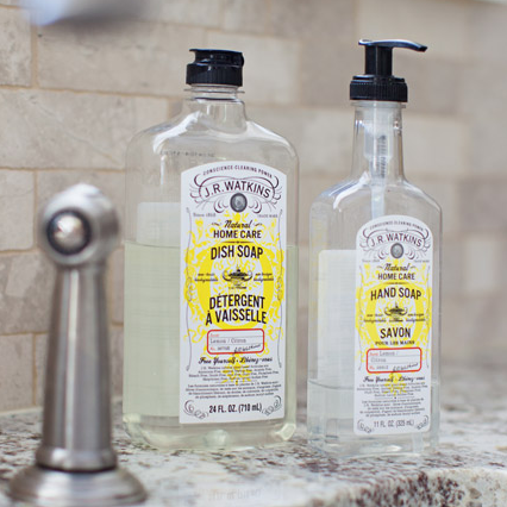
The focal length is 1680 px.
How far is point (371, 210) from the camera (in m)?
0.979
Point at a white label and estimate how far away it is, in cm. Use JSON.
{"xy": [233, 293], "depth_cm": 97.3}
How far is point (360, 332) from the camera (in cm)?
97.1
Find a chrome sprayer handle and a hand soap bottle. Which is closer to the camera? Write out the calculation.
Chrome sprayer handle: at (77, 364), depth ≈ 86.2 cm
Hand soap bottle: at (375, 287), depth ≈ 97.0 cm
Compare the depths: 86.2 < 97.0
Closer to the camera: chrome sprayer handle
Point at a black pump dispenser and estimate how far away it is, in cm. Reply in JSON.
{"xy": [381, 73], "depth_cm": 98.1}
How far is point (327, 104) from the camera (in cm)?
128.6
